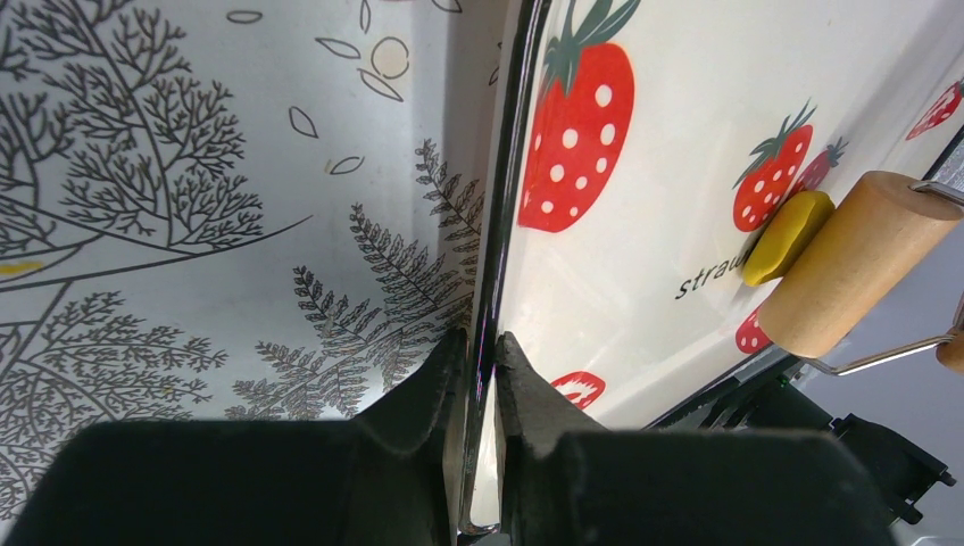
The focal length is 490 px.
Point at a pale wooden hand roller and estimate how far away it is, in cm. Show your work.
Location: (888, 224)
Edges: (820, 229), (886, 294)
Apparent span = sqrt((886 - 820)^2 + (294 - 229)^2) = 93 px
Actual span ≈ 4.1 cm
Distance from the camera = focal length * actual span / apparent span = 490 * 4.1 / 93 = 21.6 cm
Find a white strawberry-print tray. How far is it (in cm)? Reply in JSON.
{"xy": [714, 107], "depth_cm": 15.3}
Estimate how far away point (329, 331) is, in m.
0.118
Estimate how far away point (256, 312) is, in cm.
10.3
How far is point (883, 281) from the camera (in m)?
0.221
